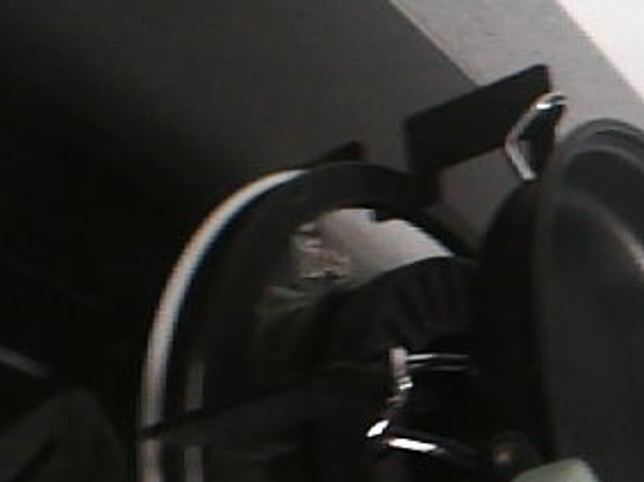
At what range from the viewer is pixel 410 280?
28.5 cm

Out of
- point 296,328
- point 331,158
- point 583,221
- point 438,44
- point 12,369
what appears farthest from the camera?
point 438,44

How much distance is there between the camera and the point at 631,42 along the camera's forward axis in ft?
1.79

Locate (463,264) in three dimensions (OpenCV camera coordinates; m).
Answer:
(0.039, 0.007, 0.306)

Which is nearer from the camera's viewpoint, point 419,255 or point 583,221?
point 583,221

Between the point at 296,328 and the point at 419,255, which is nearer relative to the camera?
the point at 296,328

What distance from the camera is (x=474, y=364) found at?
0.859ft

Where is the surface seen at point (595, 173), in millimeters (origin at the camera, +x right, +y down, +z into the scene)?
(77, -19, 310)

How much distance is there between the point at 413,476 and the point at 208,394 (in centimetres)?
5.6

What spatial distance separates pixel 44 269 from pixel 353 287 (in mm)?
84

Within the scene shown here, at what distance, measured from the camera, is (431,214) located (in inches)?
13.96

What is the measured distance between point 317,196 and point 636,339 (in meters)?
0.10

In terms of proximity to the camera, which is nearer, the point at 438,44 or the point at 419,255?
the point at 419,255

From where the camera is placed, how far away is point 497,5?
18.94 inches

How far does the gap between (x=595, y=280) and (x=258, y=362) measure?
4.09 inches

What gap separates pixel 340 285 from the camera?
298 millimetres

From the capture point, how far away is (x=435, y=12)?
1.428 feet

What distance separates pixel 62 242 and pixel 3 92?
0.117 ft

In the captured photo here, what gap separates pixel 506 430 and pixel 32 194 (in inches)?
4.60

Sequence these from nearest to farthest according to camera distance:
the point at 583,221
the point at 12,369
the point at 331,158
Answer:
the point at 12,369, the point at 583,221, the point at 331,158

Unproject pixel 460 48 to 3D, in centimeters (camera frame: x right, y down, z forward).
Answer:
(5.6, -7.7, 44.4)

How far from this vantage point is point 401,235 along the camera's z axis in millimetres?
344

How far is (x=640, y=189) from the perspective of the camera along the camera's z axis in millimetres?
321
